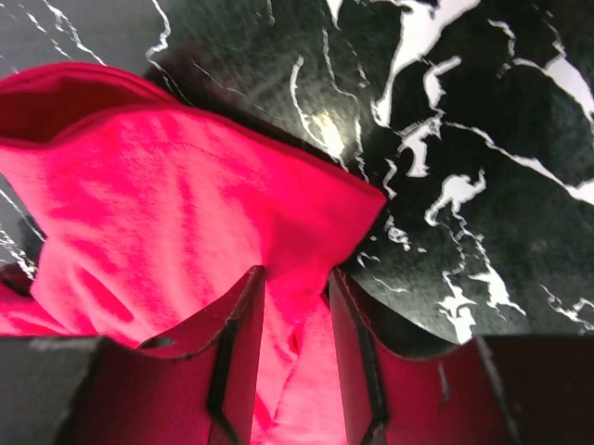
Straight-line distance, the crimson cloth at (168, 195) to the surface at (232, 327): 82 millimeters.
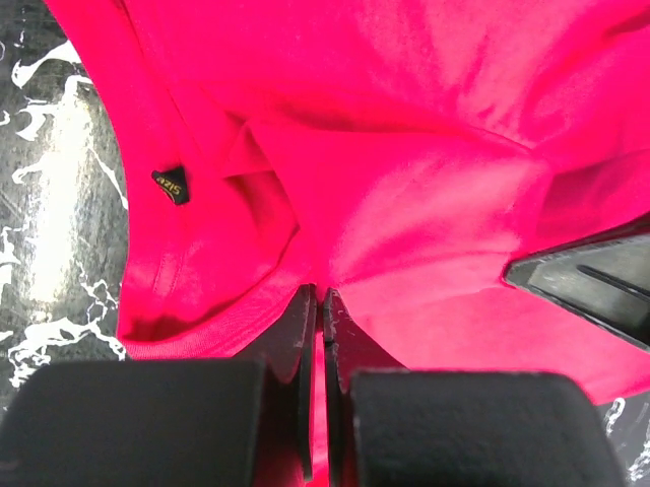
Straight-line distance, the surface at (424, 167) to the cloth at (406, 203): 20 millimeters.
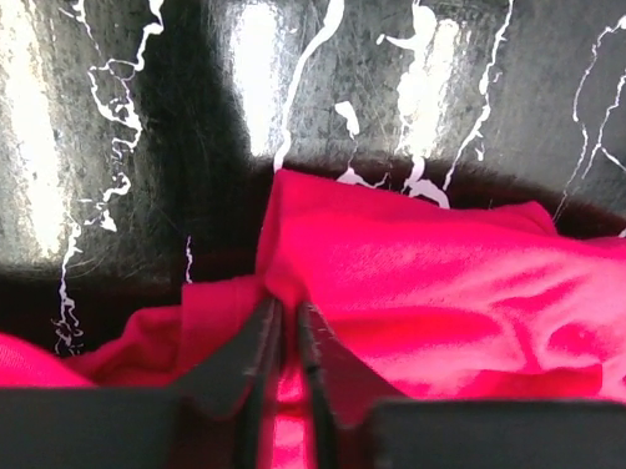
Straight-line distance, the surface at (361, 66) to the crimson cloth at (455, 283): 67 millimeters.
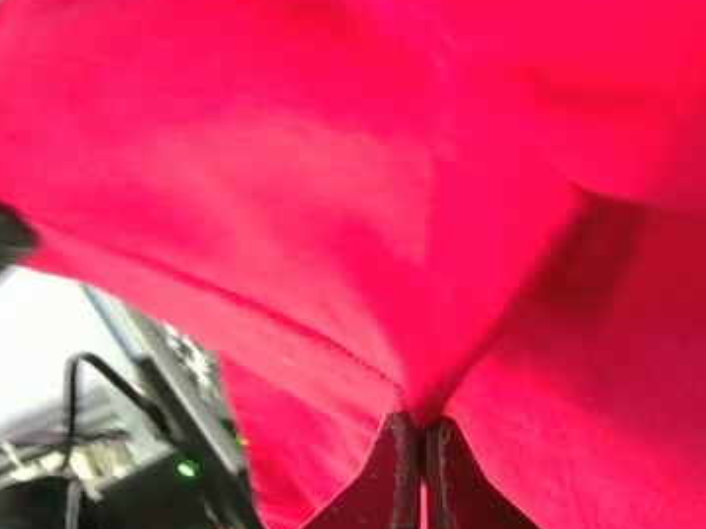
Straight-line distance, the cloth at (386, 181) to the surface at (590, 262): 41 millimeters.
